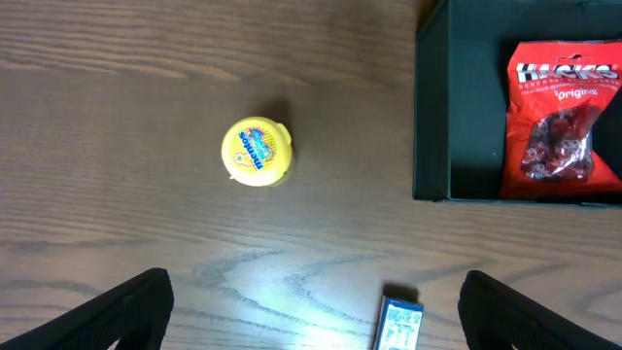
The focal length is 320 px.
With fingertips that can travel 40 centimeters in a straight line, would the gripper fail to reach the yellow round-lidded tub seen at (258, 152)? no
The yellow round-lidded tub seen at (258, 152) is the goal: which vertical direction on screen gets the snack bag seen at (565, 73) there? down
Would a person carrying the snack bag seen at (565, 73) over to the yellow round-lidded tub seen at (258, 152) have to move it toward the right or the left side of the photo? left
